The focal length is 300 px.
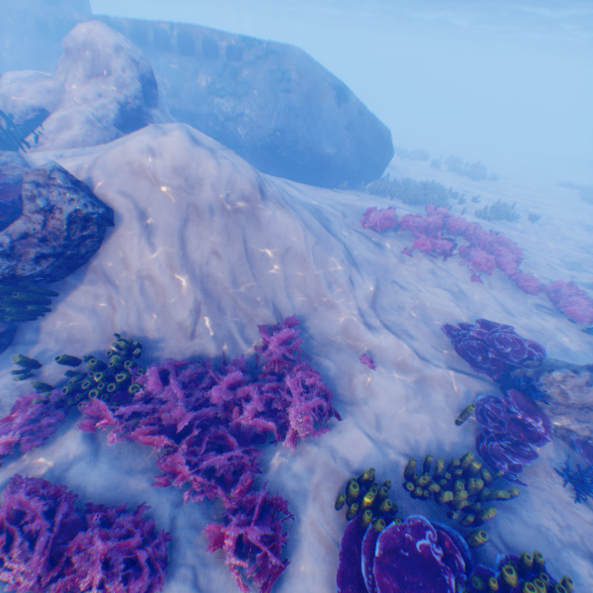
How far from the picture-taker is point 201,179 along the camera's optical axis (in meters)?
6.63

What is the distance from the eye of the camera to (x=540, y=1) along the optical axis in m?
24.8

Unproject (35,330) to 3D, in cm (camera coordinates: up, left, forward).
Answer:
(-72, 556, 632)

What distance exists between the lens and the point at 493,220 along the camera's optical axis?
1714 centimetres

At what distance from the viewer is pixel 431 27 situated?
41.3 metres

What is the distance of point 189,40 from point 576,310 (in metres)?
20.7

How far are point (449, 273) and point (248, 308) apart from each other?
7.47m

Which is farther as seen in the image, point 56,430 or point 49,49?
point 49,49

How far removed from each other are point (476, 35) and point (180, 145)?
56.4 m

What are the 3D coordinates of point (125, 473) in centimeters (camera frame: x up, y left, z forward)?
(-298, 289, 501)

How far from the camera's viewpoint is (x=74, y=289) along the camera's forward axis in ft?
20.9

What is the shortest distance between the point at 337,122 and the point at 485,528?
53.4ft

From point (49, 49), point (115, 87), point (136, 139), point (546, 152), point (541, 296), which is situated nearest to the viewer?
point (136, 139)

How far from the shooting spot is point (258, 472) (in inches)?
208

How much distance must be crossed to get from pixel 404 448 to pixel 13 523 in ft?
20.7

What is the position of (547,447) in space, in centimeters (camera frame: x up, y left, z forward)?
(-316, -526, 622)

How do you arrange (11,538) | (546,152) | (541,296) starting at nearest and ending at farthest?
(11,538) → (541,296) → (546,152)

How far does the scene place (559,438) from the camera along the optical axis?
641cm

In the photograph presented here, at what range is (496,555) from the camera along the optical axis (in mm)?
4465

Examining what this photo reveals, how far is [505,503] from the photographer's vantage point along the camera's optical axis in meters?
5.25

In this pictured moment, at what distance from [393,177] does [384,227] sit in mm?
13507

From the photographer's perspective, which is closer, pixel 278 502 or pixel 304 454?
pixel 278 502

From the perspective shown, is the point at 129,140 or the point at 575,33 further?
the point at 575,33
